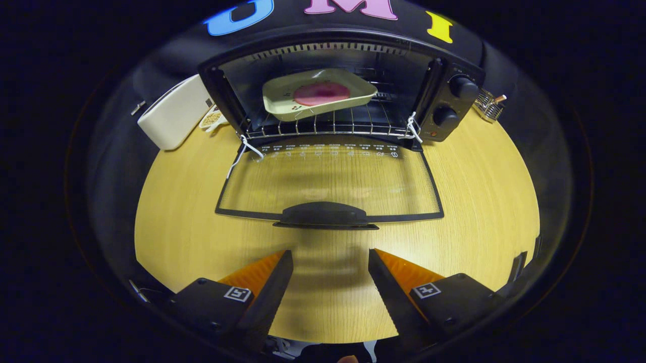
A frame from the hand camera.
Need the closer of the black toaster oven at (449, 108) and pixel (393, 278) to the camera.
pixel (393, 278)
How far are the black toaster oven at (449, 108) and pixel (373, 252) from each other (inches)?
approx. 8.6 inches
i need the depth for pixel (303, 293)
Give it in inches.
approx. 6.1 inches
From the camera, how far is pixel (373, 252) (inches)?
approx. 5.4 inches
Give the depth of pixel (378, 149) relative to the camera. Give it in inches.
approx. 9.2 inches
